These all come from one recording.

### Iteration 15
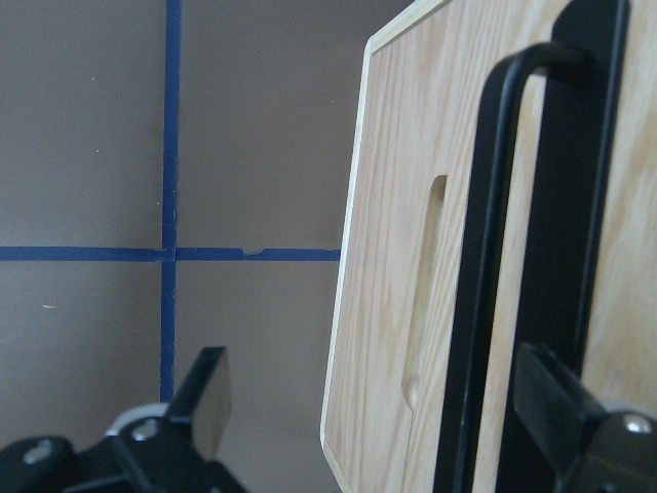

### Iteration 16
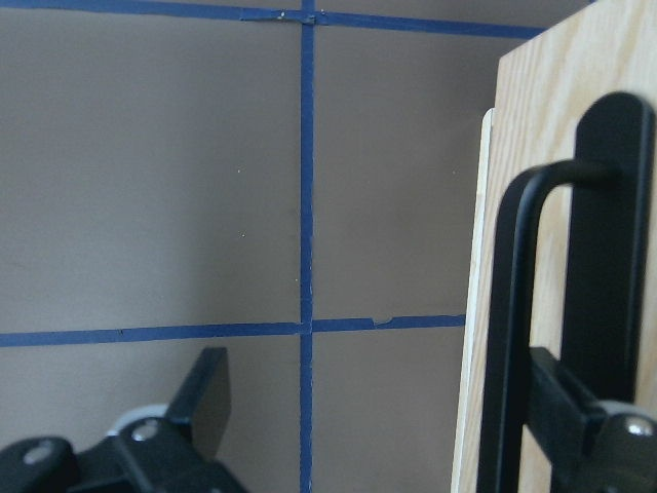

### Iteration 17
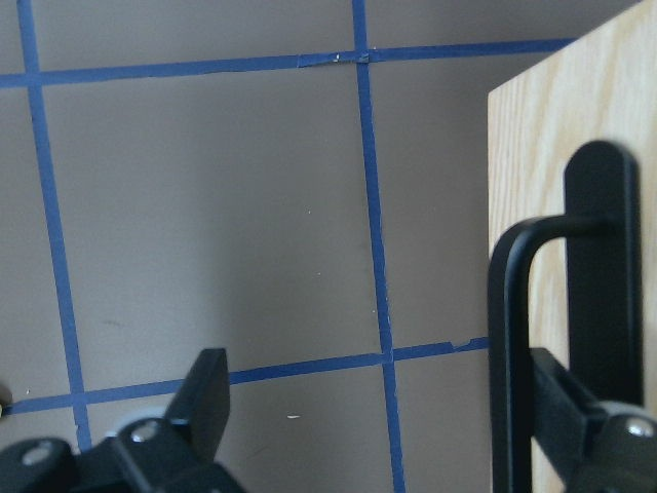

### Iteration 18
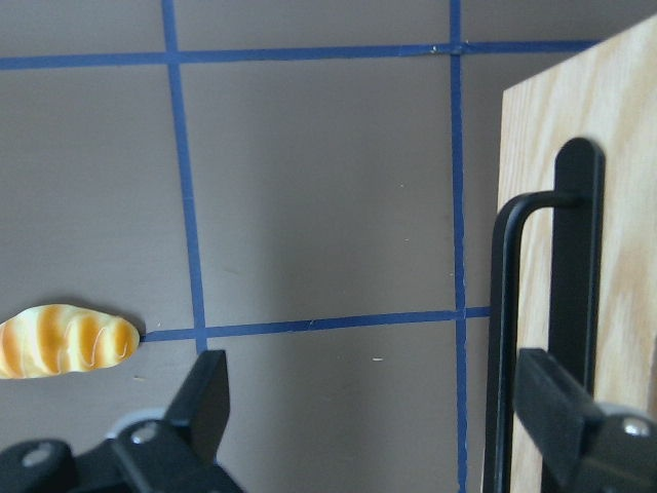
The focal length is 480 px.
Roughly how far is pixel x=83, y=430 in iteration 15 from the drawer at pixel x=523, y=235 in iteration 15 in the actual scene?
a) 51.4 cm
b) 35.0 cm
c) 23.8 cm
b) 35.0 cm
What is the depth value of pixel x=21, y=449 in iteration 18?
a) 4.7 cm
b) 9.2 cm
b) 9.2 cm
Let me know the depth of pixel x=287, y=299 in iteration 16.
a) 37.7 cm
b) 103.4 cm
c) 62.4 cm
a) 37.7 cm
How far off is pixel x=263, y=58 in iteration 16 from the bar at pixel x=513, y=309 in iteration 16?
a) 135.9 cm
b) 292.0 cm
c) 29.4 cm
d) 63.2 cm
c) 29.4 cm
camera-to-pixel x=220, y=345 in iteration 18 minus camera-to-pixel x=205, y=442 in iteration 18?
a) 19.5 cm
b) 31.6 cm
b) 31.6 cm
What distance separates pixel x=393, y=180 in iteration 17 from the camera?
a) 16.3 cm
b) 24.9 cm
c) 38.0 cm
c) 38.0 cm
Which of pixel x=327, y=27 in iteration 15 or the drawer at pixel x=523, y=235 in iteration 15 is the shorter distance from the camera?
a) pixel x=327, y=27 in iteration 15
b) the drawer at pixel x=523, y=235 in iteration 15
b) the drawer at pixel x=523, y=235 in iteration 15
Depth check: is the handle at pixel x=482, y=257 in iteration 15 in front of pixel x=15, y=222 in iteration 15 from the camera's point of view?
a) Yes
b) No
a) Yes
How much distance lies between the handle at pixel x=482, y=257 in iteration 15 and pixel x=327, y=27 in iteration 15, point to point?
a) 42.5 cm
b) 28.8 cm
b) 28.8 cm
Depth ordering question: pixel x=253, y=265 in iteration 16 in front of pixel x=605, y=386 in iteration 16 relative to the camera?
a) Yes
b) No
b) No
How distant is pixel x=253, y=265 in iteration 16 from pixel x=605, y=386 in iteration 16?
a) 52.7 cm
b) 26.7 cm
b) 26.7 cm
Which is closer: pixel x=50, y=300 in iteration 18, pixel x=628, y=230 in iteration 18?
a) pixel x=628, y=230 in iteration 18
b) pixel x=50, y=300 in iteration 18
a) pixel x=628, y=230 in iteration 18
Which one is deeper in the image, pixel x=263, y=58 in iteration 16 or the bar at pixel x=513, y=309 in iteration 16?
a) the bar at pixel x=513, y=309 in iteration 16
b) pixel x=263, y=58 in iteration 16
b) pixel x=263, y=58 in iteration 16
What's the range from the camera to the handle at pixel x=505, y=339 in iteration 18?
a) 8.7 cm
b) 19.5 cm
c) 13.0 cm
b) 19.5 cm
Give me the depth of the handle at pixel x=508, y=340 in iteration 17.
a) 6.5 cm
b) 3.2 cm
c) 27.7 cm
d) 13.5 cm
d) 13.5 cm
